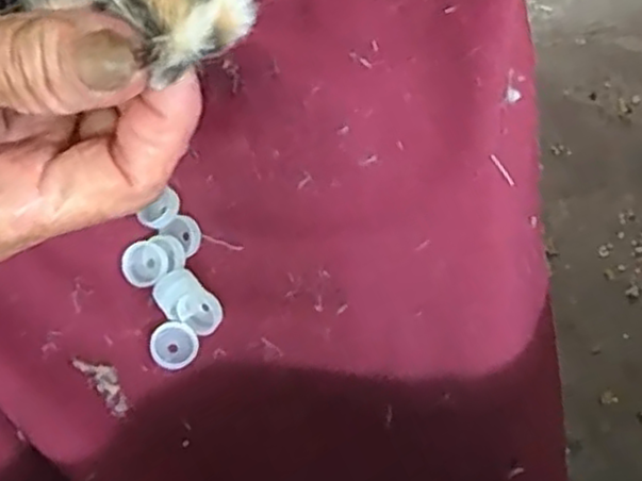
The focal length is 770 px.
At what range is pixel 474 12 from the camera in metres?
0.249

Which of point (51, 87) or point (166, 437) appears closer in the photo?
point (51, 87)

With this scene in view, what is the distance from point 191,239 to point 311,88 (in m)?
0.080

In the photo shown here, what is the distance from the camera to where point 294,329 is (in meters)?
0.261

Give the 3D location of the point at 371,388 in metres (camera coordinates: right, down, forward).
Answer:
(0.016, 0.048, 0.247)

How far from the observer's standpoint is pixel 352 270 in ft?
0.801

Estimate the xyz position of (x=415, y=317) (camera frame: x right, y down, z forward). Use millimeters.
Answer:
(30, 24, 239)

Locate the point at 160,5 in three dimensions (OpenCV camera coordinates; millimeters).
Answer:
(-35, -51, 166)

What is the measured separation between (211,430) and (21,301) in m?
0.079

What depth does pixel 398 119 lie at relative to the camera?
245 mm

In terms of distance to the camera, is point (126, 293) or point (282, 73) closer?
point (282, 73)

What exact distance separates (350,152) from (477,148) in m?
0.040

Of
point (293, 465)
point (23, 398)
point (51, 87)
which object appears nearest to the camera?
point (51, 87)

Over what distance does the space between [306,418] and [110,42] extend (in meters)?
0.151

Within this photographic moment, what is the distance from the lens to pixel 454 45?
249mm

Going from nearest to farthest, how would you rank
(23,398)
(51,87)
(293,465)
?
(51,87)
(23,398)
(293,465)

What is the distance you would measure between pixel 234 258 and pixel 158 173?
0.086 meters

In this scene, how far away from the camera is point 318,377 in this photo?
10.19 inches

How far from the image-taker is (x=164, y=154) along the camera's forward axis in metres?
0.192

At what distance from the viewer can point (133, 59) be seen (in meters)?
0.172

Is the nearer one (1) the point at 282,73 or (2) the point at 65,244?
(1) the point at 282,73

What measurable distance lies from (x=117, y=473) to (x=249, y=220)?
0.095 m

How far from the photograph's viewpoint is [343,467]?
261mm
